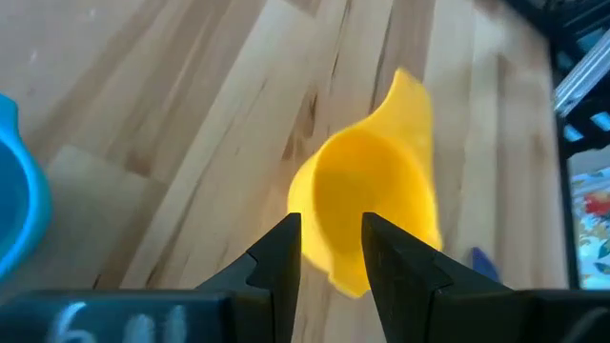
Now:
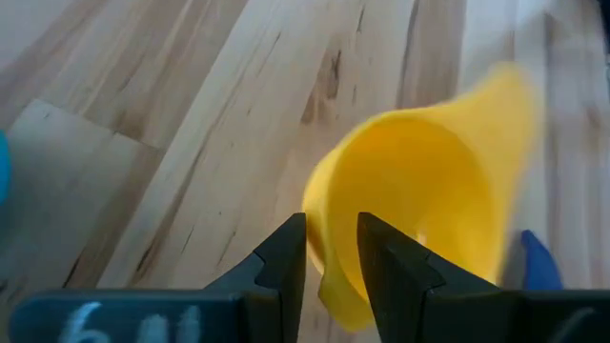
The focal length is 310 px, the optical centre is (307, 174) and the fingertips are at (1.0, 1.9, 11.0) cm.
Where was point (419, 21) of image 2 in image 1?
[386, 65]
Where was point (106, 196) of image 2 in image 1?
[121, 224]
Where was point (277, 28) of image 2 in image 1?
[262, 78]
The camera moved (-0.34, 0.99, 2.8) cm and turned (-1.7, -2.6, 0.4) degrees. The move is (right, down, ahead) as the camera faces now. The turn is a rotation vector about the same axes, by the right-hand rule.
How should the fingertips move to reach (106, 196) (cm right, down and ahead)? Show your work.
In image 1: (121, 224)
Lens distortion: small
Corrected for the turn = (121, 224) rotated by (1.7, 2.6, -0.4) degrees = (141, 215)
Parallax in x = 141 - 106 = 35 px
Pixels from centre = 141 - 307 = -166 px
Depth = (focal length · move right - pixels from centre · move ahead) / parallax = (310 · (-0.34) - (-166) · 2.8) / 35 = (-105.4 - (-464.8)) / 35 = 359.4 / 35 = 10.3 cm
Right of the camera = (x - centre x) · depth / focal length = (106 - 307) · 10.3 / 310 = -6.7 cm
Down from the camera = (y - centre y) · depth / focal length = (196 - 174) · 10.3 / 310 = 0.7 cm
From the fingertips = (right, down, depth) - fingertips = (-6.7, 0.7, 10.3) - (1.0, 1.9, 11.0) = (-7.7, -1.2, -0.7) cm
Would closing now pinch that exact spot? no
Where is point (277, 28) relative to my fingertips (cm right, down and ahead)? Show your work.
In image 1: (262, 78)
Lens distortion: small
Corrected for the turn = (262, 78) rotated by (1.7, 2.6, -0.4) degrees = (275, 69)
Parallax in y = 69 - 28 = 41 px
Pixels from centre = 69 - 174 = -105 px
Depth = (focal length · move down - pixels from centre · move ahead) / parallax = (310 · 0.99 - (-105) · 2.8) / 41 = (306.9 - (-294)) / 41 = 600.9 / 41 = 14.7 cm
Right of the camera = (x - centre x) · depth / focal length = (277 - 307) · 14.7 / 310 = -1.4 cm
Down from the camera = (y - centre y) · depth / focal length = (28 - 174) · 14.7 / 310 = -6.9 cm
From the fingertips = (right, down, depth) - fingertips = (-1.4, -6.9, 14.7) - (1.0, 1.9, 11.0) = (-2.4, -8.8, 3.7) cm
Would closing now pinch that exact spot? no
